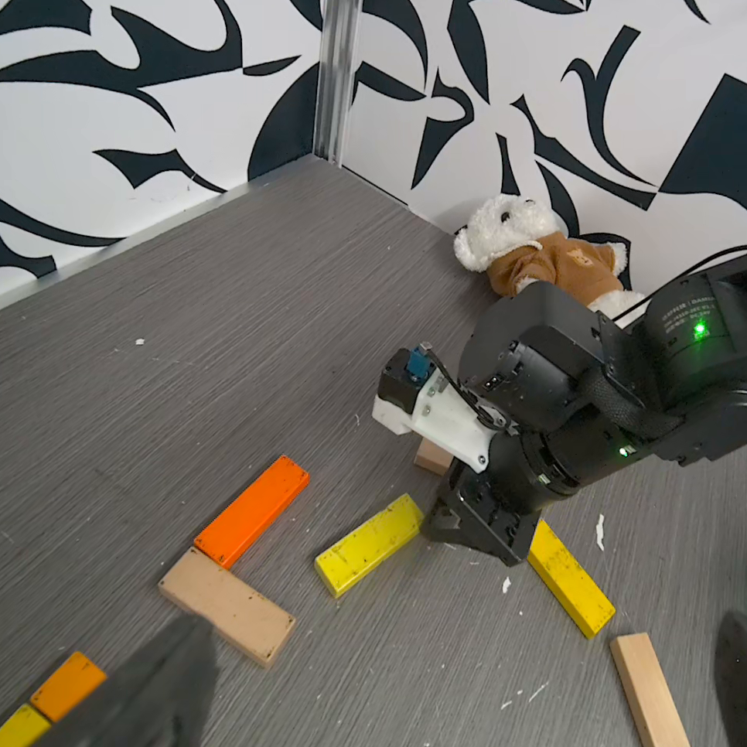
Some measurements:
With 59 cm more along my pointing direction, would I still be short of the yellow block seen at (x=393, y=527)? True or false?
false

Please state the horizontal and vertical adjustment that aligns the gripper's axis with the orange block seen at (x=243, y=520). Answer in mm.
155 to the left, 192 down

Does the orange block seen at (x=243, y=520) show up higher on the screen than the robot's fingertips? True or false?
true

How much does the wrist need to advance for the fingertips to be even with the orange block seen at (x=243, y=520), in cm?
23.2

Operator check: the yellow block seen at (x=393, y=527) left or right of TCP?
left

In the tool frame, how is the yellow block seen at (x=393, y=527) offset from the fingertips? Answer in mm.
46 to the left, 221 down, 254 forward

